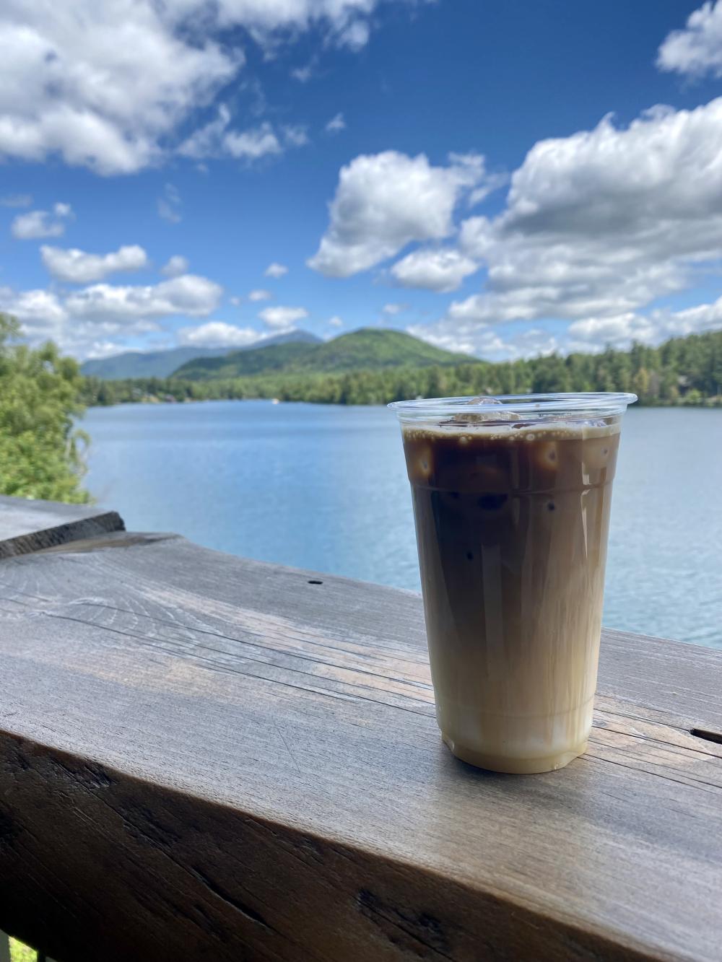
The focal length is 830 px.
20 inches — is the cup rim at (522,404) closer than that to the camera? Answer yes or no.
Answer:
Yes
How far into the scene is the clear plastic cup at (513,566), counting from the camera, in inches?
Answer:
I'd say 12.4 inches.
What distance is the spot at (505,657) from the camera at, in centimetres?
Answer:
I'd say 32.2 centimetres.
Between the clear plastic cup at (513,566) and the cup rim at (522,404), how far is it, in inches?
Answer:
I get 2.5 inches.
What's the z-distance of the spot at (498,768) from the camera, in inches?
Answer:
12.9 inches, roughly.
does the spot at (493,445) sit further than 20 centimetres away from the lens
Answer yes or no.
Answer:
Yes
